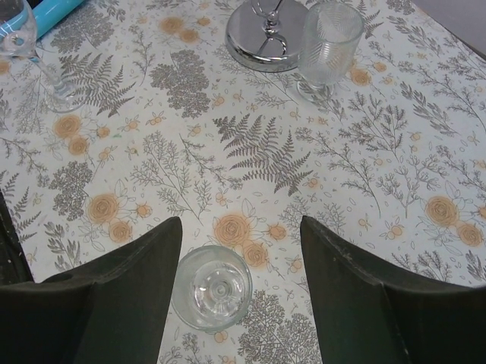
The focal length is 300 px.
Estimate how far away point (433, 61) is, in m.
0.456
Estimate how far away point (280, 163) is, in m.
0.401
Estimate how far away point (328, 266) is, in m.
0.102
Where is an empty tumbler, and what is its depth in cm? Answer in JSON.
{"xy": [213, 287], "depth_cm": 28.4}
